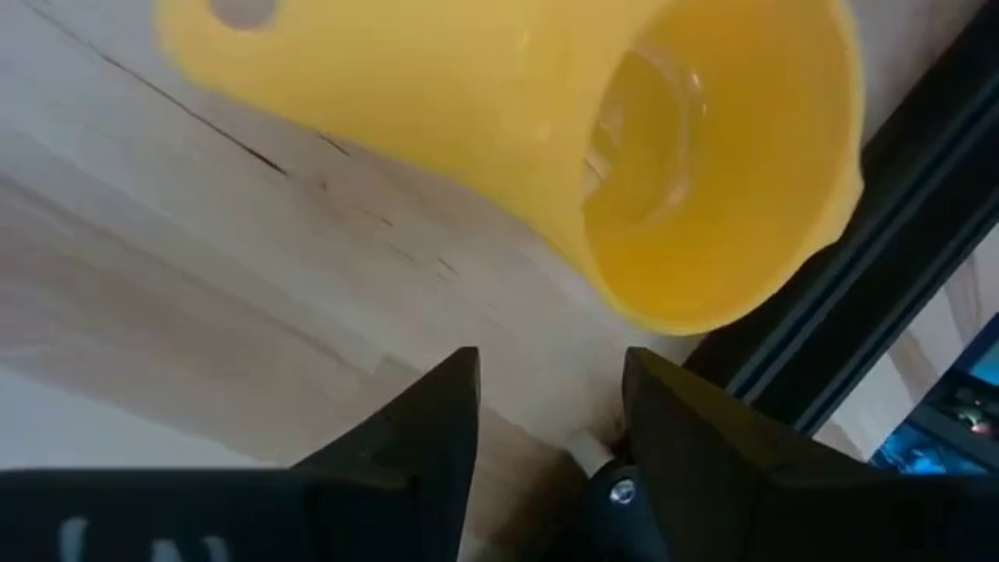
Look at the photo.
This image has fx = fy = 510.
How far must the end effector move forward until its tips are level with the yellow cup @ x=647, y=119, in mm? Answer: About 54mm.
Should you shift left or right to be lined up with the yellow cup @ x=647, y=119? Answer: Right.
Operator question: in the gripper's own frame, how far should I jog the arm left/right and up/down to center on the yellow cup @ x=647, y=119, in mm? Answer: Right 29mm, up 48mm.
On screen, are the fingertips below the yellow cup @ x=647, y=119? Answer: Yes.
